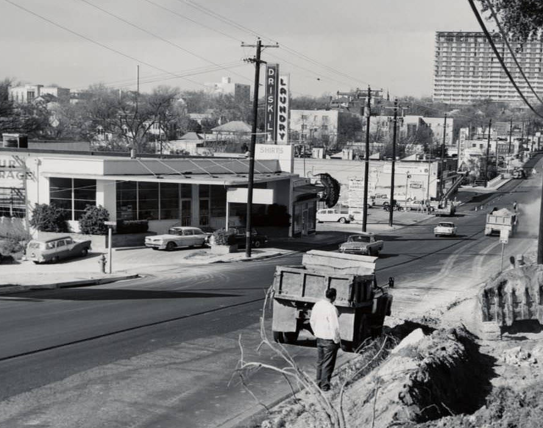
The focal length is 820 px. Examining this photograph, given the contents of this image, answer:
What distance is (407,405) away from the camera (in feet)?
32.5

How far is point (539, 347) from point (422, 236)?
1718 inches

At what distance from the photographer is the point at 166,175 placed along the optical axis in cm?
4933

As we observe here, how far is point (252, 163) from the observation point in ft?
146

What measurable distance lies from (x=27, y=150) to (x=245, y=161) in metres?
15.4

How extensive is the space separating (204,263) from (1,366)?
26.0 m

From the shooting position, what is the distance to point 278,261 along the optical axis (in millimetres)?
42193

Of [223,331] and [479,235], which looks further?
[479,235]

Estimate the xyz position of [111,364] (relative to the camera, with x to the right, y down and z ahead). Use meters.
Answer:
(-2.96, 2.80, 15.48)

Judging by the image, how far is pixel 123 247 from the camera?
46921 millimetres

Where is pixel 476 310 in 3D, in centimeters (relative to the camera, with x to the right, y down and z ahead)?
(516, 243, 2031)

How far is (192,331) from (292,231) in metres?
36.7

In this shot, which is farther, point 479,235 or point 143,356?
point 479,235

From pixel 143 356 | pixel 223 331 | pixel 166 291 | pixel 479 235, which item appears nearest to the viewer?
pixel 143 356

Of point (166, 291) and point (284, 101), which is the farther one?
point (284, 101)

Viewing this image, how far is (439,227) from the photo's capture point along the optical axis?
58.2m

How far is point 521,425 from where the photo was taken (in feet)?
26.3

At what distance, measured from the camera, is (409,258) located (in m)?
42.5

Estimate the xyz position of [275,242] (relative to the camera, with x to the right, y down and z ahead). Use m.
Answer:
(0.24, 1.80, 52.23)

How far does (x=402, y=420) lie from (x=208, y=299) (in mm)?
17079

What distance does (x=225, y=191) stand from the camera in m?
54.9

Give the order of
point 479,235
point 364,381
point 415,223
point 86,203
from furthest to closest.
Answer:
point 415,223 > point 479,235 > point 86,203 > point 364,381

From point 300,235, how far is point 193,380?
42764mm
